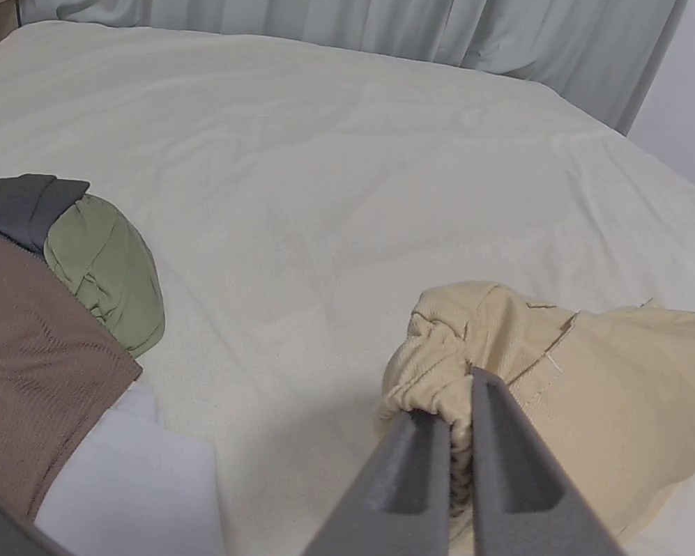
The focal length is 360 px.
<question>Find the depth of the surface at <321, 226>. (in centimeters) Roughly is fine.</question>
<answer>~40 cm</answer>
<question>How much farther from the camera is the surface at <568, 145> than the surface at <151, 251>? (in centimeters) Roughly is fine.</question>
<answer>~39 cm</answer>
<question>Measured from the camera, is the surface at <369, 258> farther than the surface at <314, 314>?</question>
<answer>yes</answer>
